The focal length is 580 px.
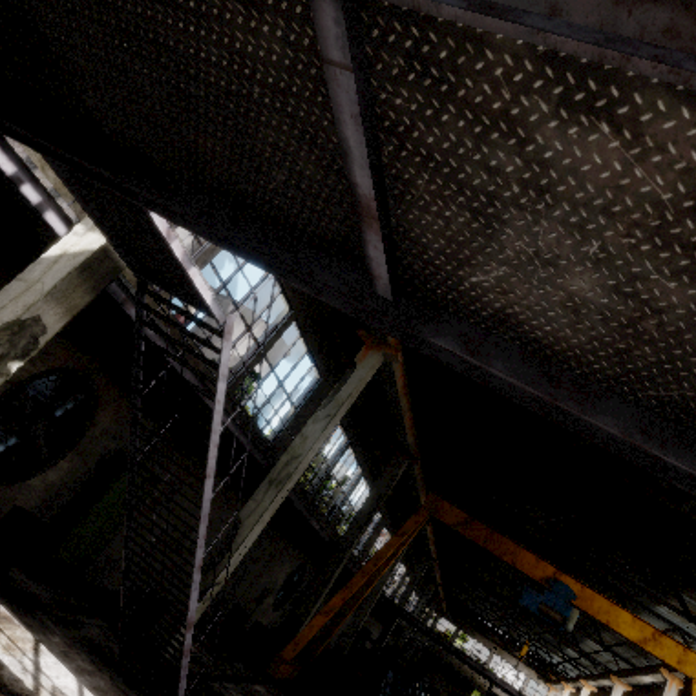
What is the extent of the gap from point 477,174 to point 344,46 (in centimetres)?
65

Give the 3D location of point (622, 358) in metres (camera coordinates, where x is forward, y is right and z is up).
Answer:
(2.44, 1.20, -0.04)

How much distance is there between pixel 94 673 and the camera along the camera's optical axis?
31.3 feet

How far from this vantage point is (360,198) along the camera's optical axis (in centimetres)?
253

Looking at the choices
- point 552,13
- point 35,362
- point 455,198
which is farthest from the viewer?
point 35,362

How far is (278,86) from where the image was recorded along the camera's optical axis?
2393 millimetres

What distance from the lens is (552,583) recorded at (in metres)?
18.3

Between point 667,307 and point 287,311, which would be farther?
point 287,311

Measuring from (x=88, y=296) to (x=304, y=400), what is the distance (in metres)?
13.1

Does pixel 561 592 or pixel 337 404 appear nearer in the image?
pixel 337 404

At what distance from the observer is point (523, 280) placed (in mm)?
2424

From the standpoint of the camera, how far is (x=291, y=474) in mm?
13231

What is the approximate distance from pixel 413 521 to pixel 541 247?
18.5 metres

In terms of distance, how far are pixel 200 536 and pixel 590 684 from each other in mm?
43101

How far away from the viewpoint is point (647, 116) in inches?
57.8

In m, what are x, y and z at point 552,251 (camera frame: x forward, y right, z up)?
(2.16, 0.80, 0.38)

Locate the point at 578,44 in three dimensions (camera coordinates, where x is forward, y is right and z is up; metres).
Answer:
(1.25, 0.54, 0.72)

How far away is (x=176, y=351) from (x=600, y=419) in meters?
7.37

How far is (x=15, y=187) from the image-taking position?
6.13m

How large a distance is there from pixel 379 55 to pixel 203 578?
483 inches

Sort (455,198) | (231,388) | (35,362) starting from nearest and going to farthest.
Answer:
1. (455,198)
2. (35,362)
3. (231,388)

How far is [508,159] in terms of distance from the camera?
6.29ft

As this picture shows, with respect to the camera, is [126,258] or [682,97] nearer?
[682,97]
